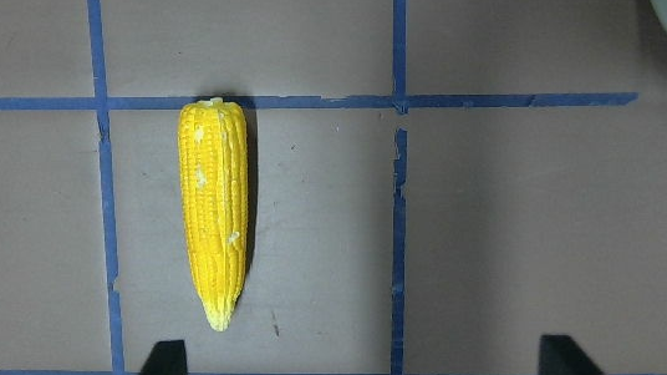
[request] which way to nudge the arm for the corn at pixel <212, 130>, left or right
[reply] left
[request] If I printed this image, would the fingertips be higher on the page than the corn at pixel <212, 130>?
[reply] no
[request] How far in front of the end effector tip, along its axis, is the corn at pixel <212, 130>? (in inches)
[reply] 10.3
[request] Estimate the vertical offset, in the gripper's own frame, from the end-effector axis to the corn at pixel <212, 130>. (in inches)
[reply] 1.6 up
